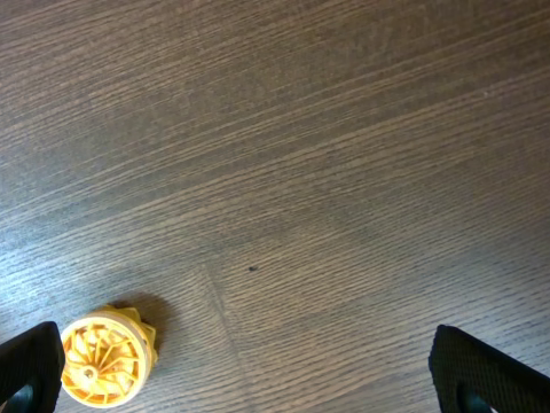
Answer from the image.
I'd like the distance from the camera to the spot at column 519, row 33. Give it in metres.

0.217 metres

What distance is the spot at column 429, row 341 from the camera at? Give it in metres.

0.221 metres

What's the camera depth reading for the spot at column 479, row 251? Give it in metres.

0.220 metres

